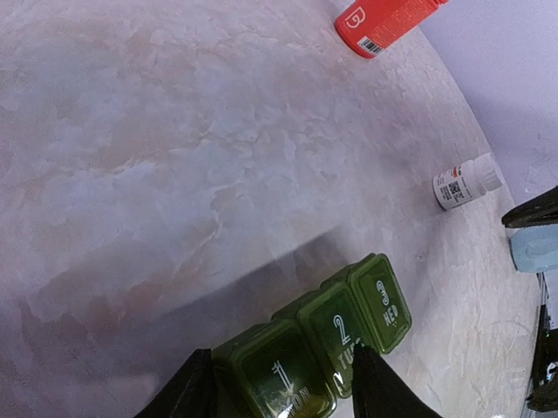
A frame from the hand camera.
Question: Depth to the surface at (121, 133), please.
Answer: 0.107 m

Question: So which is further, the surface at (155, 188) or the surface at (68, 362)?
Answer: The surface at (155, 188)

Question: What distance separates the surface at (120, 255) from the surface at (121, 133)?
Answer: 0.048 m

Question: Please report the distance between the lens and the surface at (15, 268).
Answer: 0.071 m

